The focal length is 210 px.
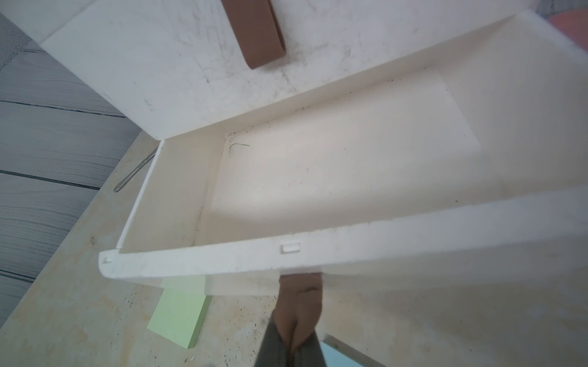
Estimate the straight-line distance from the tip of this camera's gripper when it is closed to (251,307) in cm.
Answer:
16.7

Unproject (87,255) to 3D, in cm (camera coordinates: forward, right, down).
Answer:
(40.7, -40.1, 11.9)

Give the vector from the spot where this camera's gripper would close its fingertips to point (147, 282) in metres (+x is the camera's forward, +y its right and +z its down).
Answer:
(0.026, -0.089, -0.001)

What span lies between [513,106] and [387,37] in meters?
0.07

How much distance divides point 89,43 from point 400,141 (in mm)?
202

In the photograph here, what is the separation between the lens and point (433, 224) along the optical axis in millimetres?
71

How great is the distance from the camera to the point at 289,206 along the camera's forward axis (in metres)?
0.16

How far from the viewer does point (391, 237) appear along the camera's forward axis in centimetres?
7.4

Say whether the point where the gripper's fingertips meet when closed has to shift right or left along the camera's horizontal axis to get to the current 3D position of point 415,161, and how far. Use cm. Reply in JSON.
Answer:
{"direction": "right", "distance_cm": 7.9}

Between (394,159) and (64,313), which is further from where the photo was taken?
(64,313)

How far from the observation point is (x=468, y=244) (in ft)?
0.21

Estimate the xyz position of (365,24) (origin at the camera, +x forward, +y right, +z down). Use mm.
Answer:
(103, 38, -78)

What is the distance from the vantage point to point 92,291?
35.6 centimetres

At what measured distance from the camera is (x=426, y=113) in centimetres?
14.9

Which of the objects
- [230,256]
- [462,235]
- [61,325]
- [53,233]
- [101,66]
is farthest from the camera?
[53,233]

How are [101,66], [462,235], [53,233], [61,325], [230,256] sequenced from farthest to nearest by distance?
[53,233]
[61,325]
[101,66]
[230,256]
[462,235]

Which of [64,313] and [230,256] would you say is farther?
[64,313]

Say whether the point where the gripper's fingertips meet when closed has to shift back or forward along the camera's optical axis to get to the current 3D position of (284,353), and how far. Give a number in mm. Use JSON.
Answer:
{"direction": "back", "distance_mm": 28}

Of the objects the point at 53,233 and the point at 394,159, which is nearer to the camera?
the point at 394,159

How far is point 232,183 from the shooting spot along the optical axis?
19.2 cm

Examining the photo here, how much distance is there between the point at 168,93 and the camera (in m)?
0.14

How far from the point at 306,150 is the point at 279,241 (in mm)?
103

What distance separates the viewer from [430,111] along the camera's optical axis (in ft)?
0.49

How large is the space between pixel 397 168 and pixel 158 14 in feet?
0.53

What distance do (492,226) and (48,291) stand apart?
65.9 centimetres

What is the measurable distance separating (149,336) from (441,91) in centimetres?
40.5

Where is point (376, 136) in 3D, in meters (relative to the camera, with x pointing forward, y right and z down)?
(0.155, 0.065, -0.038)
